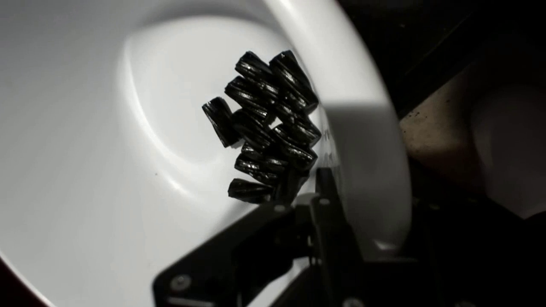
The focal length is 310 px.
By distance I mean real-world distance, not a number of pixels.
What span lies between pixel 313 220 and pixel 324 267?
28mm

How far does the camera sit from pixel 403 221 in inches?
4.10

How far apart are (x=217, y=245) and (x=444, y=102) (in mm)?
340

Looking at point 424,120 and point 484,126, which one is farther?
point 424,120

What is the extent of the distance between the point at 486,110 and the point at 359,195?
0.983 ft

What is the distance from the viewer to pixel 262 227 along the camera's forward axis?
10.9 cm

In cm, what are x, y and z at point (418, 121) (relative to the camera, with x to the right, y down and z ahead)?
(17.1, -3.9, 37.3)

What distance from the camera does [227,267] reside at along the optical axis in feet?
0.300

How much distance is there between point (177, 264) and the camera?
0.092m

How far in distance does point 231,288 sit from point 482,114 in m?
0.347

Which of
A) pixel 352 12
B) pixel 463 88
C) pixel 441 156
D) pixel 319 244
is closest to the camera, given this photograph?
pixel 319 244

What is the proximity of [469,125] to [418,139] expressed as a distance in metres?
0.055

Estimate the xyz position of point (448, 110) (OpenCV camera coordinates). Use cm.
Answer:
(19.7, -5.0, 35.5)

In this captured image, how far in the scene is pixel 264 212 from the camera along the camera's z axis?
0.118 metres

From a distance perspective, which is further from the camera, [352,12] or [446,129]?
[446,129]

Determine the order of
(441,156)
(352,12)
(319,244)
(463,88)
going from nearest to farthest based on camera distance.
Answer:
(319,244), (352,12), (463,88), (441,156)

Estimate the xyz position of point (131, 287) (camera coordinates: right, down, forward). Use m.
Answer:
(-0.106, 0.098, 0.230)

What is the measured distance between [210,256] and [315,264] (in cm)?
3.2

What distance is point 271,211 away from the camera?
0.388 ft

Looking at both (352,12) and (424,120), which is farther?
(424,120)

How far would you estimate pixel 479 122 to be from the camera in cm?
33.3

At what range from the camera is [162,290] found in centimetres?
8.1

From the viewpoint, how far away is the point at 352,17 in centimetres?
30.4
